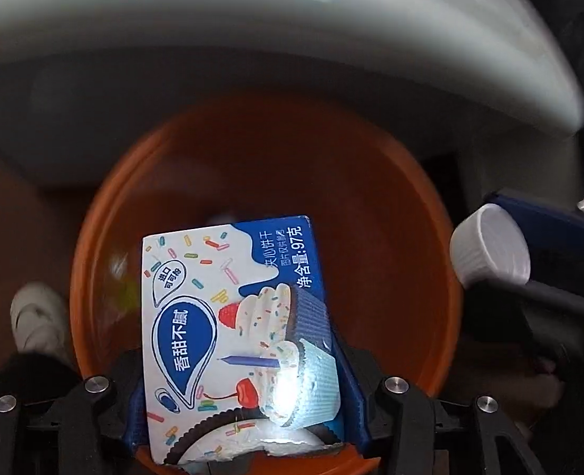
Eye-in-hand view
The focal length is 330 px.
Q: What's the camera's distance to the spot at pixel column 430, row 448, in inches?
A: 2.2
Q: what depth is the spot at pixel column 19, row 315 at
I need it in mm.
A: 303
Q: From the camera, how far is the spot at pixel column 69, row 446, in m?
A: 0.044
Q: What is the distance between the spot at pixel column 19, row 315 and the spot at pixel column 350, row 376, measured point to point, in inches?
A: 17.0
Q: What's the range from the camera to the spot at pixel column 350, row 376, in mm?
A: 86
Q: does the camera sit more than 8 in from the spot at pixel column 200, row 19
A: no
